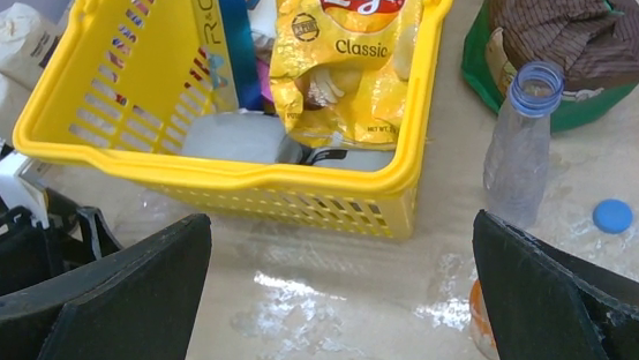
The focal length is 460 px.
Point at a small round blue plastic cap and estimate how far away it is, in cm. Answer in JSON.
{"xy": [613, 215], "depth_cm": 43.1}
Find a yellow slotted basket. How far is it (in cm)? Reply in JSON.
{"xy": [118, 97], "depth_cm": 42.4}
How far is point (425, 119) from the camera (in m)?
0.272
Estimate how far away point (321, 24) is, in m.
0.385
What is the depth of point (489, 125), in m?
0.514
